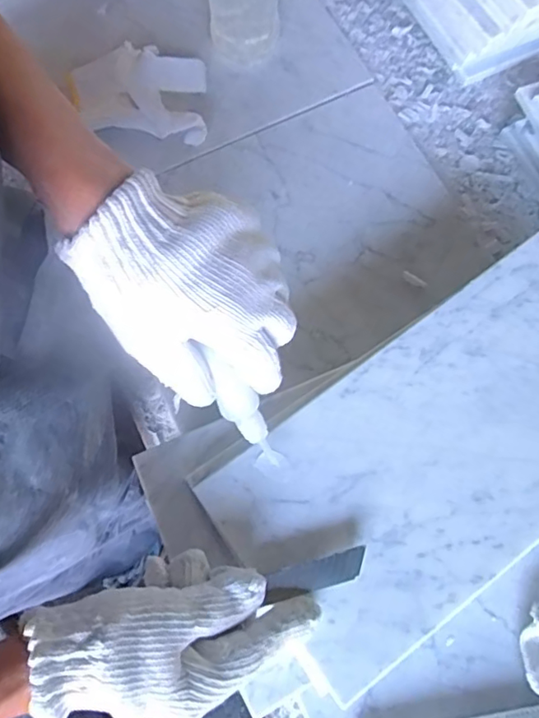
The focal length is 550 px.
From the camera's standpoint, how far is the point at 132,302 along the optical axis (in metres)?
0.28

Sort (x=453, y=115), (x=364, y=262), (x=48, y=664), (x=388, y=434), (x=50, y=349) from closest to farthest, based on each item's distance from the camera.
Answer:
(x=48, y=664) → (x=50, y=349) → (x=388, y=434) → (x=364, y=262) → (x=453, y=115)

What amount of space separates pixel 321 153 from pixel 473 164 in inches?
5.59

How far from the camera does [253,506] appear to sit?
0.35 metres

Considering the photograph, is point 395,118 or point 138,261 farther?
point 395,118

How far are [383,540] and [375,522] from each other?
0.01 metres

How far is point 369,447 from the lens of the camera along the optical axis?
14.17 inches

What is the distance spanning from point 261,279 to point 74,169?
0.11 metres

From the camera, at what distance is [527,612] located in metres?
0.41

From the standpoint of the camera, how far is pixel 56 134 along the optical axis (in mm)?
274

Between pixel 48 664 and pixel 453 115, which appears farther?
pixel 453 115

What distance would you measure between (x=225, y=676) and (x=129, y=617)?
59 millimetres

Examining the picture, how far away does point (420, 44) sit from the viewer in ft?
1.81

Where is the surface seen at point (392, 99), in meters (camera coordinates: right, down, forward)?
(0.118, -0.251, 0.533)

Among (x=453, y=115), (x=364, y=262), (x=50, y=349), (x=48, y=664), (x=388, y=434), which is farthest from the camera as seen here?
(x=453, y=115)

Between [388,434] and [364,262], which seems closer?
[388,434]

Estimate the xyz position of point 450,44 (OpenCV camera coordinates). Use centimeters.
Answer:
(16.7, -29.2, 51.2)

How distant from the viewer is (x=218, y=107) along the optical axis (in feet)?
1.71

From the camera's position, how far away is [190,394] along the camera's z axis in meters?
0.33

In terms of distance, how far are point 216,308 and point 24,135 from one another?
128mm

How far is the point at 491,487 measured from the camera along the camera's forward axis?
0.35 meters

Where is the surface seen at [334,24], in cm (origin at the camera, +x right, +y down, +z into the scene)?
(6.5, -34.0, 55.7)

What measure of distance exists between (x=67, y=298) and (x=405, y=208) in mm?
305
